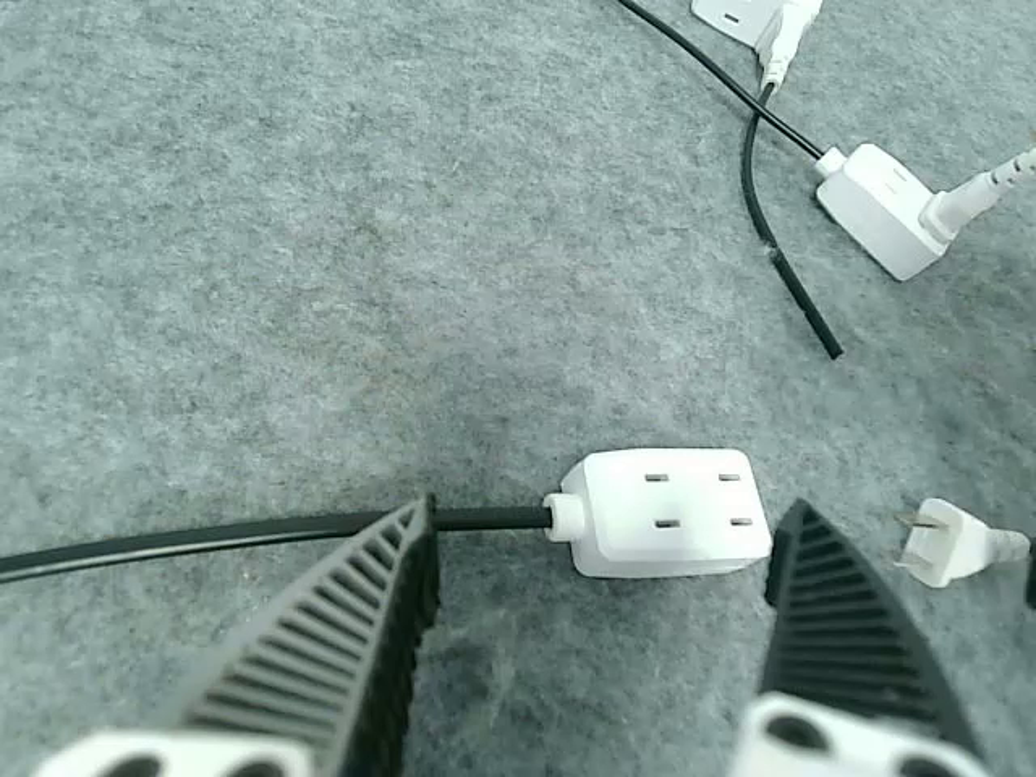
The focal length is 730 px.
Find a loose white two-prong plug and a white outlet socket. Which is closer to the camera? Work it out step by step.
Loose white two-prong plug: pixel (942, 546), depth: about 21.5 cm
White outlet socket: pixel (664, 512), depth: about 17.8 cm
Comparison: 17.8 < 21.5
Answer: white outlet socket
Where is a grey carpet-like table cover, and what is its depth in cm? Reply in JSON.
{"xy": [326, 243], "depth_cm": 20.7}
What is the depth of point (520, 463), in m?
0.19
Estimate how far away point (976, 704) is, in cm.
20.3
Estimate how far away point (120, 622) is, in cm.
14.9
